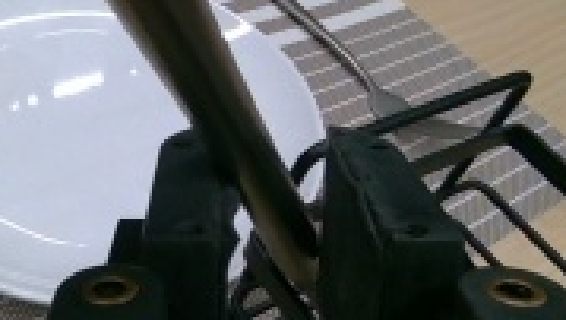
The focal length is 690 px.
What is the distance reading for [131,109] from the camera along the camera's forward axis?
12.30 inches

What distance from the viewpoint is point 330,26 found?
0.405 metres

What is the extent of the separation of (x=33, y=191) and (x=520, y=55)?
11.99 inches

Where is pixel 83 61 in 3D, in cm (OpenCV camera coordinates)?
(-9.7, -4.8, 32.6)

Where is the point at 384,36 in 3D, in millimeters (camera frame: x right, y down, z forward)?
(58, -73, 411)

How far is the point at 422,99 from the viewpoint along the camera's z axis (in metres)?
0.377

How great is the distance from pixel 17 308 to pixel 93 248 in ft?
0.116

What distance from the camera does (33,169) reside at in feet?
0.908

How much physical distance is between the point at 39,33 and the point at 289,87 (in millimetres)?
126

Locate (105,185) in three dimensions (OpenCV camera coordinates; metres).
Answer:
(-0.074, 0.010, 0.281)

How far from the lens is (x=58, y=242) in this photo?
25.6cm

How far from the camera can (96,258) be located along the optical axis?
0.836 feet

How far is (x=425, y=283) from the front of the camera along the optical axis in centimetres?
7.6

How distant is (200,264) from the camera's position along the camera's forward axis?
7.3 cm

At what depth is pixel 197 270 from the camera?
0.073 m
